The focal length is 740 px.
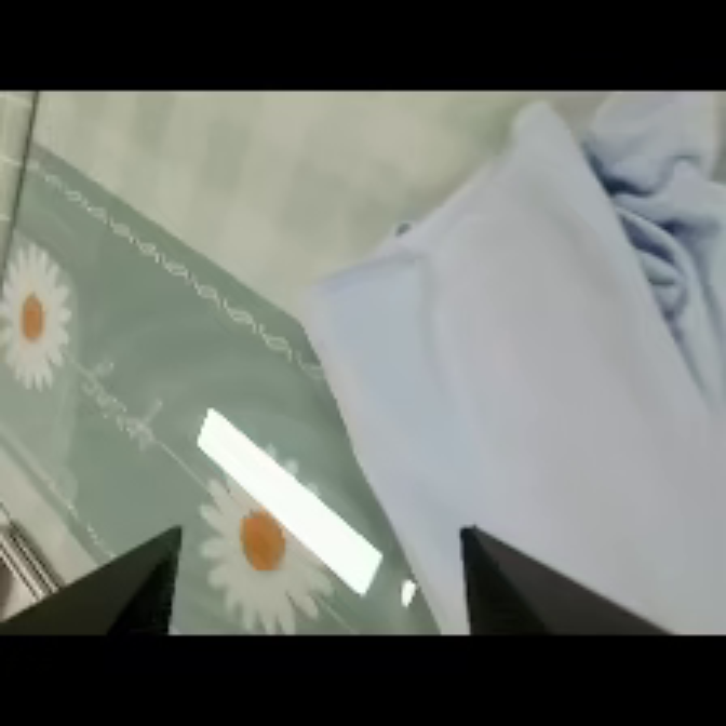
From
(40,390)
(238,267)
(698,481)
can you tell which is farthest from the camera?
(40,390)

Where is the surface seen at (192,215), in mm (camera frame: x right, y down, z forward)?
(-74, -114, 451)

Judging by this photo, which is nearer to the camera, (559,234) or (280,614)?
(559,234)

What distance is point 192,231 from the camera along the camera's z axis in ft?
1.49

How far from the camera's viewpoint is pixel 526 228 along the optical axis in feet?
0.98

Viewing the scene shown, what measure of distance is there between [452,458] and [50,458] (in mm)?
406

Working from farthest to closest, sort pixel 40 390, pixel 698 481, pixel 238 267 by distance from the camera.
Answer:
pixel 40 390 → pixel 238 267 → pixel 698 481

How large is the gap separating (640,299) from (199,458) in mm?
292

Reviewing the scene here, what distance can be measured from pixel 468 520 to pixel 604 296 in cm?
11.2

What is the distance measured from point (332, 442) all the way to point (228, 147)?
17.7cm

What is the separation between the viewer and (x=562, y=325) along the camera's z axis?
0.29 meters

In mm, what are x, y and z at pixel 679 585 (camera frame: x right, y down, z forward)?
(134, 67, 275)

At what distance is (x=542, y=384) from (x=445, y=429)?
4.9cm

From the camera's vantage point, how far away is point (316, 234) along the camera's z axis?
0.38 meters

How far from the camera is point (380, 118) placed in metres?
0.34

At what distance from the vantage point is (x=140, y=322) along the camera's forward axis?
0.51 meters

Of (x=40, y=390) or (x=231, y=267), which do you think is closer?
(x=231, y=267)

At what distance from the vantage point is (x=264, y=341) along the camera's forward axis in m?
0.42

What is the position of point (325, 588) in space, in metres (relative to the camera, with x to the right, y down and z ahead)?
(0.006, 0.102, 0.411)

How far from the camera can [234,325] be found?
0.44 metres

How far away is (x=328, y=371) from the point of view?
0.36 meters

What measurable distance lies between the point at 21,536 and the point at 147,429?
0.24 m

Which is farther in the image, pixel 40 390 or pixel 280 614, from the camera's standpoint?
pixel 40 390
